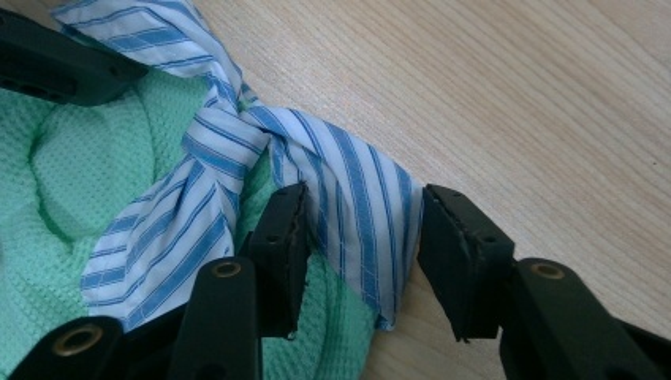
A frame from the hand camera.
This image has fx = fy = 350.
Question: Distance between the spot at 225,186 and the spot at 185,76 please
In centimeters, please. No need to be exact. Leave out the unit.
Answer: 3

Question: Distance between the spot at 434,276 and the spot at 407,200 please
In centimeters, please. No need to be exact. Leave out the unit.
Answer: 2

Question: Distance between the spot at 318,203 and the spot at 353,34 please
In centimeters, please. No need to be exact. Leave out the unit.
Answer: 7

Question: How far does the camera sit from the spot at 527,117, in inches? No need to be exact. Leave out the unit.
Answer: 5

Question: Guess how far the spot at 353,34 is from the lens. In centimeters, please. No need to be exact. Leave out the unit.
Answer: 12

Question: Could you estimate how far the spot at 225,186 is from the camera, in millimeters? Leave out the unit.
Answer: 101

